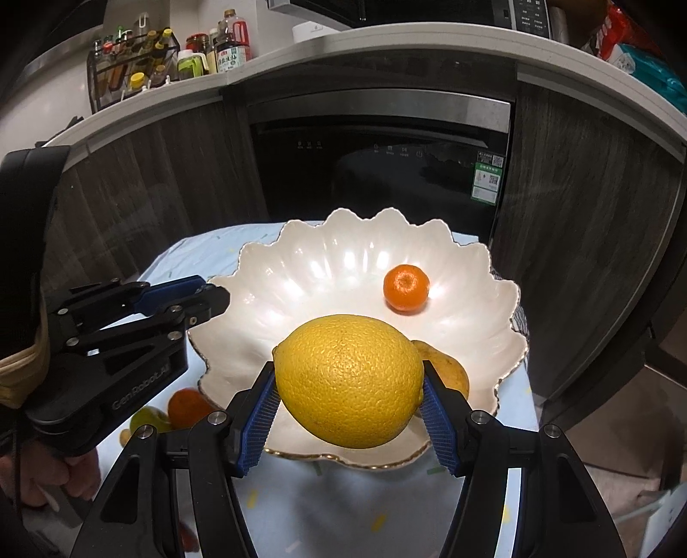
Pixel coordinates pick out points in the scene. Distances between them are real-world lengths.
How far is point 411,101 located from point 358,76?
0.108 metres

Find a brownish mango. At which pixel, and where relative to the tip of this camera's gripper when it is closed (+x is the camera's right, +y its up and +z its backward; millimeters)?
(451, 373), offset (69, -16, -36)

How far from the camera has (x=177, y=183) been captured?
49.5 centimetres

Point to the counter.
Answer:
(187, 87)

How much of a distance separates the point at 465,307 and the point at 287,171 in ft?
1.756

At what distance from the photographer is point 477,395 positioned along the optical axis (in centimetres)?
15.9

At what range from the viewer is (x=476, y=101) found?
27.4 cm

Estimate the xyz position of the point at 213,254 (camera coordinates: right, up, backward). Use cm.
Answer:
(-22.2, 6.8, -39.6)

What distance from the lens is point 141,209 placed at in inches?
17.37

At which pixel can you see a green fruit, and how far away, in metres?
(148, 418), 0.157 metres

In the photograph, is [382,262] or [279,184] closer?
[382,262]

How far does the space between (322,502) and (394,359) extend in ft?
0.490

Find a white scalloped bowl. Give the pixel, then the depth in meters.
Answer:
(300, 274), 0.307 meters

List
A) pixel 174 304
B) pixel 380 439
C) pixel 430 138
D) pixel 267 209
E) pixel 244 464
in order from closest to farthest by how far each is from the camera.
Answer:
pixel 244 464, pixel 380 439, pixel 174 304, pixel 430 138, pixel 267 209

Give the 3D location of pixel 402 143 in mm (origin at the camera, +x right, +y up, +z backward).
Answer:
(93, 262, -394)

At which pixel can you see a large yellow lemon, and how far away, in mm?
(348,380), 81 mm

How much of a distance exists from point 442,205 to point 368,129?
193mm

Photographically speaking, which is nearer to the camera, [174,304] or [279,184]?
[174,304]

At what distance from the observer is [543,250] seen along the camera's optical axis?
14.07 inches

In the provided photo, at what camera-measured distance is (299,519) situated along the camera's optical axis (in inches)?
5.49

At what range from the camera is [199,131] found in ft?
1.560

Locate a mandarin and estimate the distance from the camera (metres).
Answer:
(405, 287), 0.253 metres

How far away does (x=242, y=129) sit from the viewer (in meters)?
0.560
